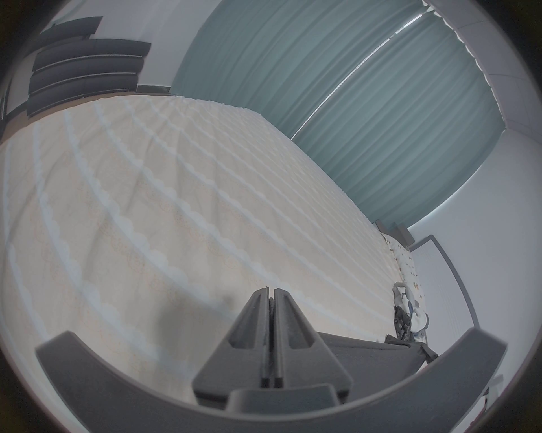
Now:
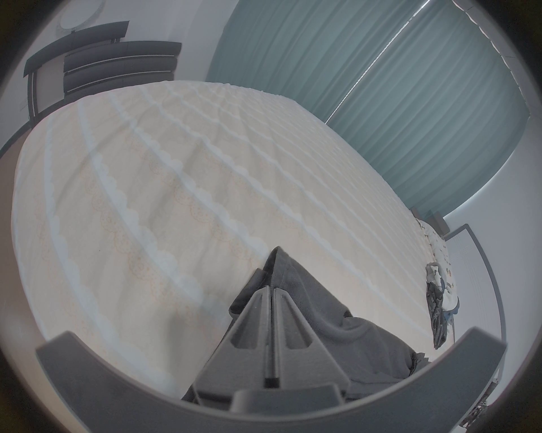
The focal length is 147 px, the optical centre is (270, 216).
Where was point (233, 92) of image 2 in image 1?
[182, 109]
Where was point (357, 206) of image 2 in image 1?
[319, 255]
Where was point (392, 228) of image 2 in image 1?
[357, 263]
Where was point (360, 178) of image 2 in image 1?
[325, 208]
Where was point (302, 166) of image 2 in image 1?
[251, 220]
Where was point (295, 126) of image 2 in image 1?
[253, 151]
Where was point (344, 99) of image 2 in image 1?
[312, 115]
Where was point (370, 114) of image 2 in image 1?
[337, 131]
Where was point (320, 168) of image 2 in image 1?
[277, 213]
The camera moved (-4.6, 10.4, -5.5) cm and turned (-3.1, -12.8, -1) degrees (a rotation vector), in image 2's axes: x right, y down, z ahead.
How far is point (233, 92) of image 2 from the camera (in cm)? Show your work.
Match in image 1: (182, 109)
Lens distortion: too large to triangulate
Depth by eye ~ 43.2 cm
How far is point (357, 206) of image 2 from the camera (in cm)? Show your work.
Match in image 1: (319, 255)
Lens distortion: too large to triangulate
Depth by eye ~ 35.3 cm
